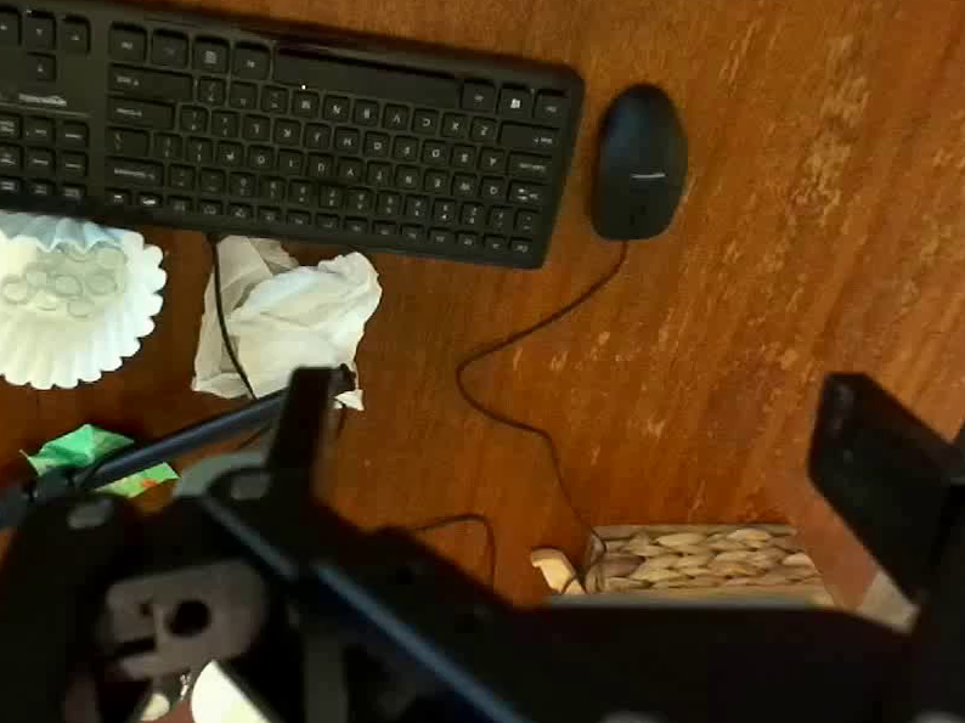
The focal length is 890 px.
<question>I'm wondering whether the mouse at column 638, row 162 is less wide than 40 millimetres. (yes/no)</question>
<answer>no</answer>
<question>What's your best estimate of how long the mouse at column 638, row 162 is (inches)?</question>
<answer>4.2 inches</answer>
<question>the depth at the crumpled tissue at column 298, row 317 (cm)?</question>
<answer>62.4 centimetres</answer>
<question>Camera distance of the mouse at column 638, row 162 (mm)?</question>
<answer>589 millimetres</answer>
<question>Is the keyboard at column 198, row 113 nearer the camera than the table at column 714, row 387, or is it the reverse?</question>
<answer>the keyboard</answer>
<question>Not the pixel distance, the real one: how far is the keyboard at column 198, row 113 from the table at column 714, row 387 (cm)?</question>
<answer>46.0 centimetres</answer>
